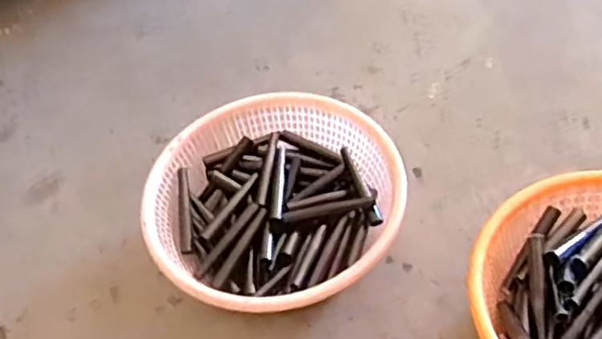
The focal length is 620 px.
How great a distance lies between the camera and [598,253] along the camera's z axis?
0.874 m

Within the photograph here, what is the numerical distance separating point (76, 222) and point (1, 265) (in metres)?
0.142

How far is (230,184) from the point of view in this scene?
1057 millimetres

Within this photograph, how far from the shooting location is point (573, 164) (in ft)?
3.614

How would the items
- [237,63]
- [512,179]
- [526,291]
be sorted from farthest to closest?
[237,63] > [512,179] > [526,291]

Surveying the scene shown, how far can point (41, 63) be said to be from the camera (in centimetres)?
143.7

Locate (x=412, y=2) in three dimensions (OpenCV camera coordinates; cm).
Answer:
(25.7, -38.5, 143.7)

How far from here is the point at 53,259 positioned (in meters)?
1.082

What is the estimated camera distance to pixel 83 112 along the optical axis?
1.306 metres

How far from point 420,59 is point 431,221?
39.4cm

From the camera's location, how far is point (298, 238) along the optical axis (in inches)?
39.37

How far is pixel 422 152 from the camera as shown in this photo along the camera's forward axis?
45.47 inches

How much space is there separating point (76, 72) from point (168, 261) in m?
0.676

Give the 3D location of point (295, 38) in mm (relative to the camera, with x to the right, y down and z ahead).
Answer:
(-11, -289, 1375)

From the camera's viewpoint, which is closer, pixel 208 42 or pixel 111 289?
pixel 111 289

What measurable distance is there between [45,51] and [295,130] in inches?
28.17

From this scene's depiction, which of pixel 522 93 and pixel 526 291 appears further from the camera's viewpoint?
pixel 522 93

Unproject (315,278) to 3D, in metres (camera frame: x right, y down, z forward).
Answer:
(0.021, 0.163, 0.938)

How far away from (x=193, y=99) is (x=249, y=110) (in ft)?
0.780

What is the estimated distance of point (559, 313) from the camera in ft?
2.774

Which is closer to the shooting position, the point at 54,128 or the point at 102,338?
the point at 102,338

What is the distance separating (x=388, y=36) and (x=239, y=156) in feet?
1.511

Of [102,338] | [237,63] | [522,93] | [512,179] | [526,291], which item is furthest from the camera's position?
[237,63]
